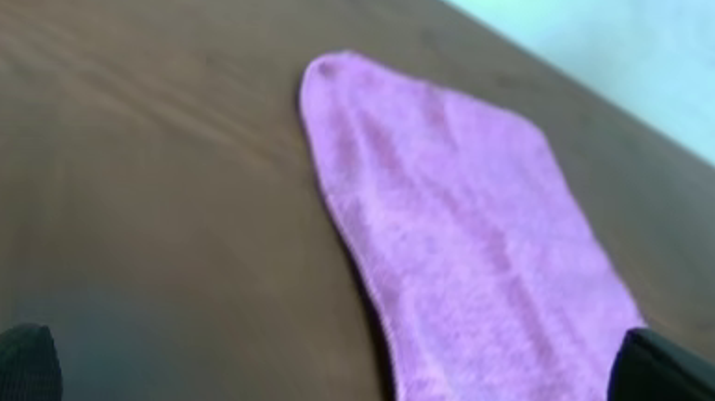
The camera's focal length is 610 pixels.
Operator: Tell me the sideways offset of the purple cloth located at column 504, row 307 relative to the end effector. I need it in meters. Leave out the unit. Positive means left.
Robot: -0.112
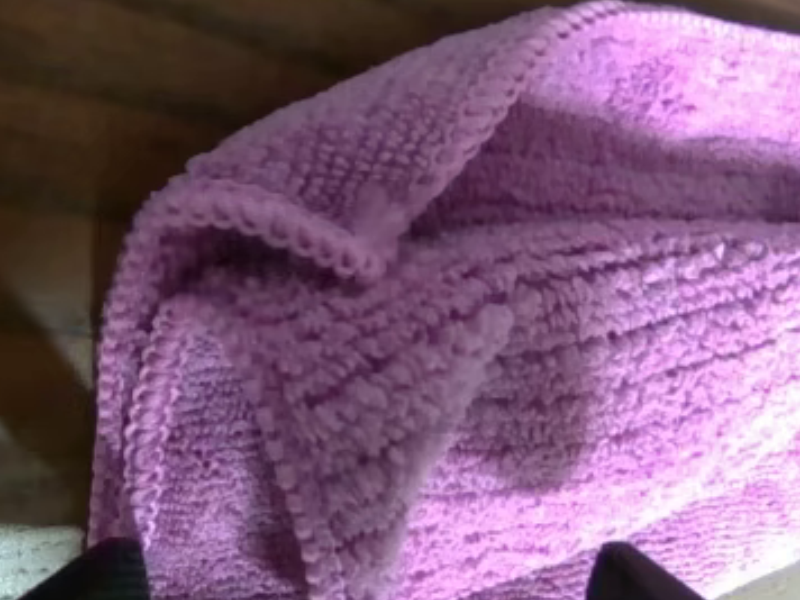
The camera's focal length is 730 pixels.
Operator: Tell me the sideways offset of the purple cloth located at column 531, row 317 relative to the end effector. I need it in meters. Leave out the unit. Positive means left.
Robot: -0.022
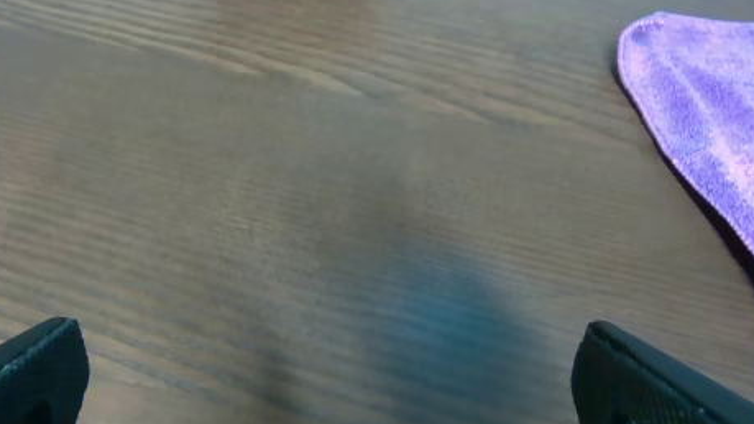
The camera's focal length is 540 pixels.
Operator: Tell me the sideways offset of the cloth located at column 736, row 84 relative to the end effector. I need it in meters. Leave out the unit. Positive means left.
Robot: -0.269
